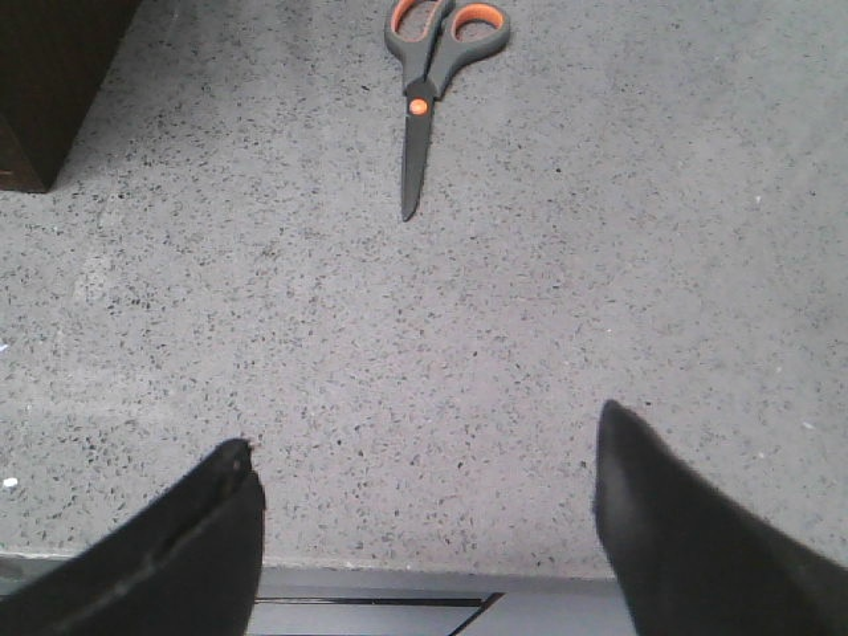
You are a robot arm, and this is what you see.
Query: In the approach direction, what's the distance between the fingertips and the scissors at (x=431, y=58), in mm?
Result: 337 millimeters.
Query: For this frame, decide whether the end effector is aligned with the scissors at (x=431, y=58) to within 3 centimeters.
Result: Nope.
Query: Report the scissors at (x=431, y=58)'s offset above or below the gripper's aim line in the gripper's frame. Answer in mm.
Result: Up 70 millimeters.
